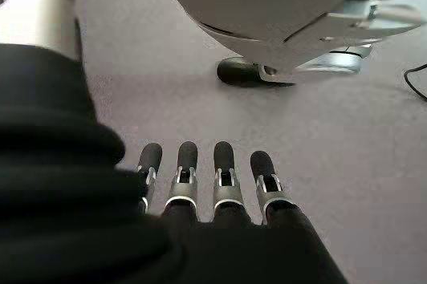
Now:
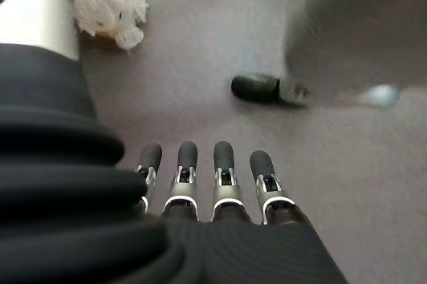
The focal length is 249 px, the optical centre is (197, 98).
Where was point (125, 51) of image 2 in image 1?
out of view
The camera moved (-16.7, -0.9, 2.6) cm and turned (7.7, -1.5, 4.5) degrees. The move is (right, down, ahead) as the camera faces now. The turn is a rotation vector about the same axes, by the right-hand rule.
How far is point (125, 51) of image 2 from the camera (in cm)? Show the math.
In image 1: out of view, so can't triangulate
Depth ≈ 48.8 cm
